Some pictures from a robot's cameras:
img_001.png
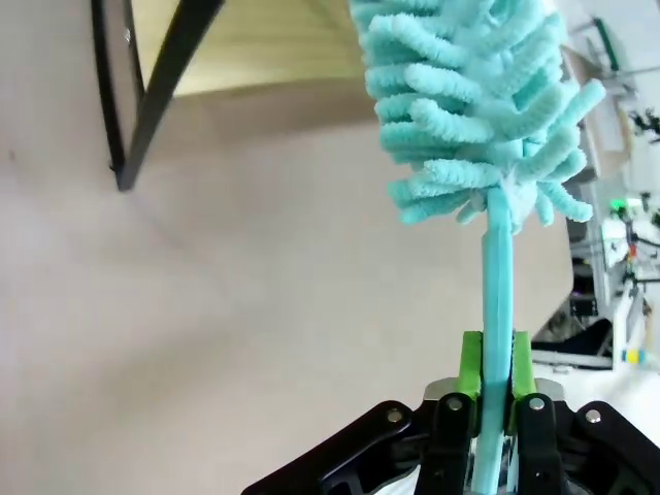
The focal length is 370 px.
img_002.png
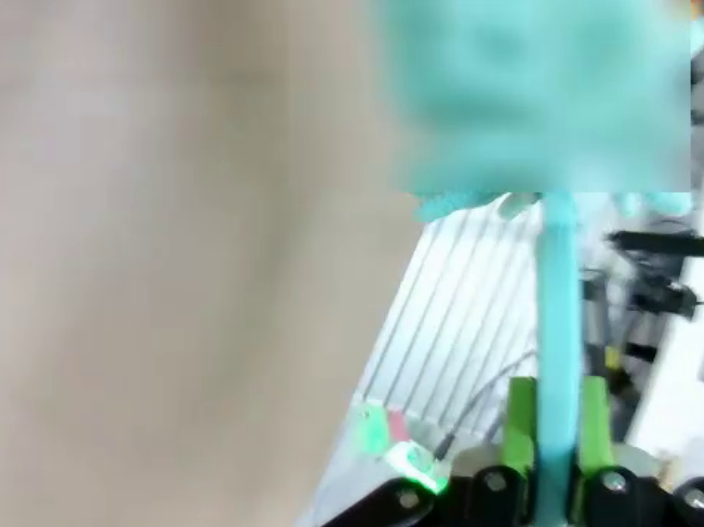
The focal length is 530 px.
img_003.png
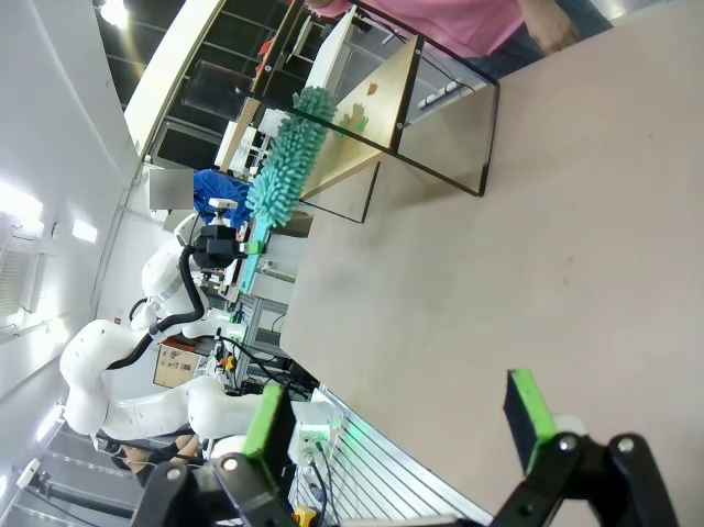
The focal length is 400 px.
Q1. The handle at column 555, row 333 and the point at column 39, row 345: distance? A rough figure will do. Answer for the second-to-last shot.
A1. 28 cm.

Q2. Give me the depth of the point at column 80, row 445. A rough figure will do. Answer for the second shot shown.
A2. 28 cm.

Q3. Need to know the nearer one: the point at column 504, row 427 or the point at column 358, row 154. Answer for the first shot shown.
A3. The point at column 504, row 427.

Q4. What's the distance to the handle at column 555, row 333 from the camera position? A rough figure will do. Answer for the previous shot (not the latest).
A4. 12 cm.

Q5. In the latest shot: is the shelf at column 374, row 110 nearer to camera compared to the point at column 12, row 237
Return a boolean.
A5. True

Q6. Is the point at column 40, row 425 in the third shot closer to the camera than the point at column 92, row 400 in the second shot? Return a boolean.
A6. False

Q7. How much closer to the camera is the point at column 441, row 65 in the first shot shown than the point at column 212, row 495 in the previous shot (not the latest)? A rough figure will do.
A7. 22 cm.

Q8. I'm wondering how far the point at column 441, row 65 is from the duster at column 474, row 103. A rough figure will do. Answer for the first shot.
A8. 2 cm.

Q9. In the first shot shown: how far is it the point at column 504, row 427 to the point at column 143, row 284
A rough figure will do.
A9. 25 cm.

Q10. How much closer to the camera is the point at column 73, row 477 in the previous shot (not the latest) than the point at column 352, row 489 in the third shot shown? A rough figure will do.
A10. 52 cm.

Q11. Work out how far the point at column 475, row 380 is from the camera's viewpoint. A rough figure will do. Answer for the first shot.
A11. 12 cm.

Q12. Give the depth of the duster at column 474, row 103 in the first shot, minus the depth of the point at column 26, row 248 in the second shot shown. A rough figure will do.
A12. -15 cm.

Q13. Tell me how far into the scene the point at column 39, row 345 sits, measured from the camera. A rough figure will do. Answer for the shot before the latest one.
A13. 27 cm.

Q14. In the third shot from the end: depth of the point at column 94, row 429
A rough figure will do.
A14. 21 cm.

